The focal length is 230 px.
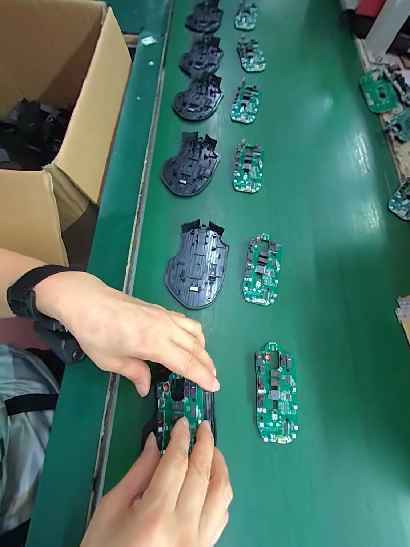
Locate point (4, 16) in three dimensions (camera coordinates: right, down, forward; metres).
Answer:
(-0.303, -0.387, 0.344)

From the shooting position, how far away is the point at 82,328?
0.618ft

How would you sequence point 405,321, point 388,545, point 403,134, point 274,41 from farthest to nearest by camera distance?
point 274,41, point 403,134, point 405,321, point 388,545

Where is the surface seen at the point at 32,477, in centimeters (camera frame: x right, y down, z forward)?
(-20.8, 24.7, 27.5)

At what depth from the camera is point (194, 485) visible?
165 millimetres

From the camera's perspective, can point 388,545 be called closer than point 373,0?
Yes

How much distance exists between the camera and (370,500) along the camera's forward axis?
229 millimetres

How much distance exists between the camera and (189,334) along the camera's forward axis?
233 millimetres

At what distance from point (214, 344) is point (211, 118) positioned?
371 mm

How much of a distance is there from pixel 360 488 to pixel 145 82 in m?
0.635

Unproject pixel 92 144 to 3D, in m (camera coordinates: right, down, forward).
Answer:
(-0.168, -0.192, 0.339)

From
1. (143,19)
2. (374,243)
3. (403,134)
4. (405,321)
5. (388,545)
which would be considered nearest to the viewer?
(388,545)

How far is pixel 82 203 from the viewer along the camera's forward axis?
1.075 ft

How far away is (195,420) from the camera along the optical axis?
0.227 meters

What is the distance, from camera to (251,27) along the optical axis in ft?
1.534

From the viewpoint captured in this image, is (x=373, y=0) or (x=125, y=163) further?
(x=373, y=0)

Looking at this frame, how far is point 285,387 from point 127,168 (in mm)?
362

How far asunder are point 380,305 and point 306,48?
21.79 inches

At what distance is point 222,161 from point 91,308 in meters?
0.297

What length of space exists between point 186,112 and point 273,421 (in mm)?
471

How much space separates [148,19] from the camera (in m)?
0.418

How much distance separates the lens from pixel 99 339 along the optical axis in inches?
7.45

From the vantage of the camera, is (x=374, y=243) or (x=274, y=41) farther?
(x=274, y=41)
